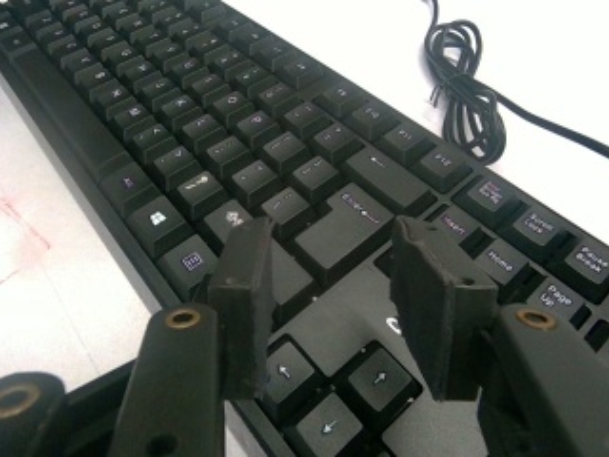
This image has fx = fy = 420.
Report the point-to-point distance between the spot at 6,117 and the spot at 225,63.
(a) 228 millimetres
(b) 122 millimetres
(b)
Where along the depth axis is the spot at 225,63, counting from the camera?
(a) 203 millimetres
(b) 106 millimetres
(a)
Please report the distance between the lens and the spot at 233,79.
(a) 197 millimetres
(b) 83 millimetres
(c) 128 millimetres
(a)
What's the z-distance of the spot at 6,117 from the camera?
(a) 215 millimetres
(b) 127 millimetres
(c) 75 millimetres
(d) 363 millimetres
(a)
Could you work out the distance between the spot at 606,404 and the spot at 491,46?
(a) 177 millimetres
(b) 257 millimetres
(b)
